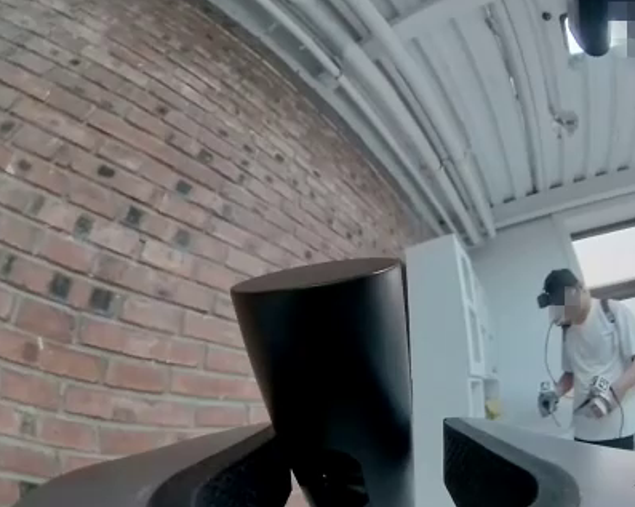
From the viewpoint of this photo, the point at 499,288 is 174.7 cm away.
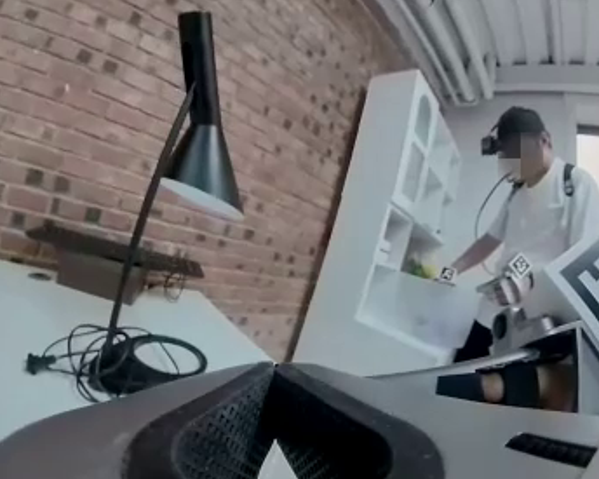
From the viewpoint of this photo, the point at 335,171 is 123.9 cm away.
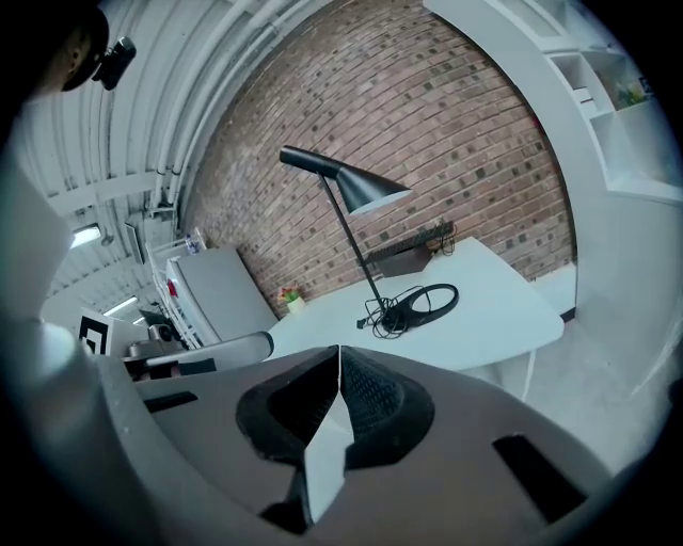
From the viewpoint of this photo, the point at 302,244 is 100.2 cm away.
